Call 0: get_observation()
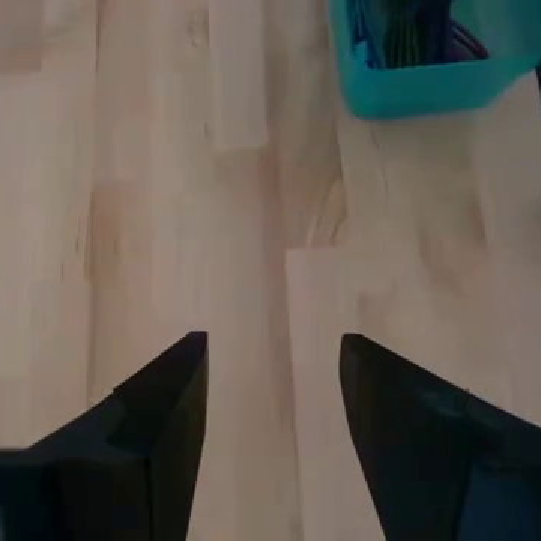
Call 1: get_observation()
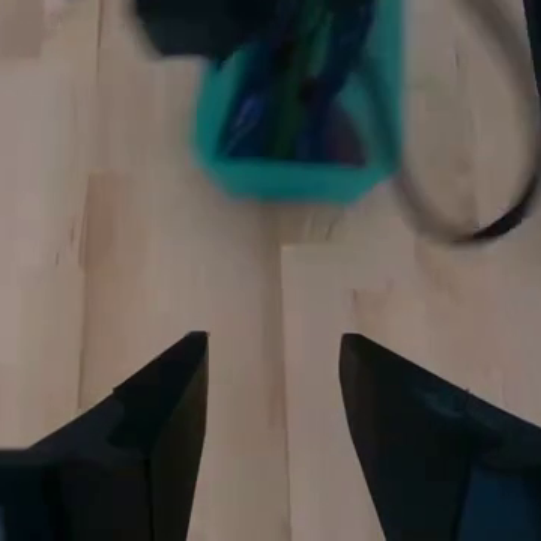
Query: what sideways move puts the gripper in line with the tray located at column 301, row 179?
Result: 1.4in to the right
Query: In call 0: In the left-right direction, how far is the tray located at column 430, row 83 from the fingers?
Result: 4.5in to the right
